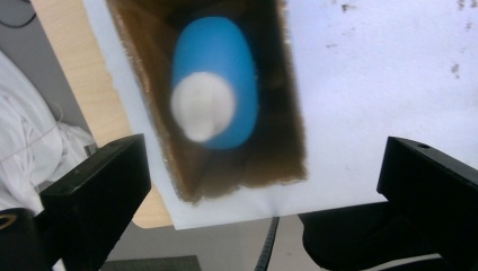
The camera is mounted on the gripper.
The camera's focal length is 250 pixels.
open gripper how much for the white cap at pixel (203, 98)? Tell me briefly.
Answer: About 3.3 cm, judging by the image.
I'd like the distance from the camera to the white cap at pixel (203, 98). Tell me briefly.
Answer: 12.0 cm.
